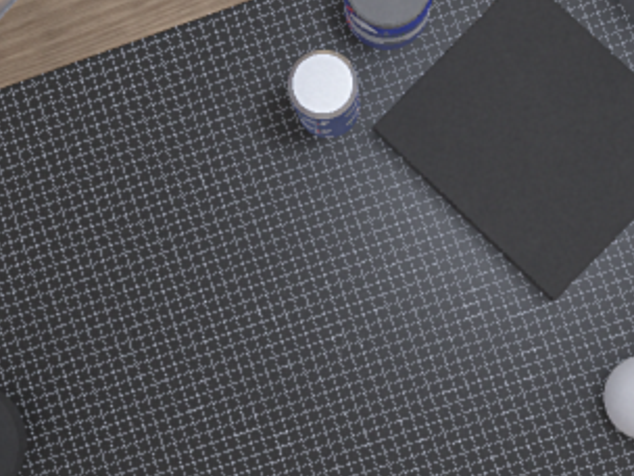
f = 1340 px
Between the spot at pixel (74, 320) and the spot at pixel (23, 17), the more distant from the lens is the spot at pixel (23, 17).
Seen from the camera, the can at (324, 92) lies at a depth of 1007 mm.
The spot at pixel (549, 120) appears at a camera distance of 1103 mm.
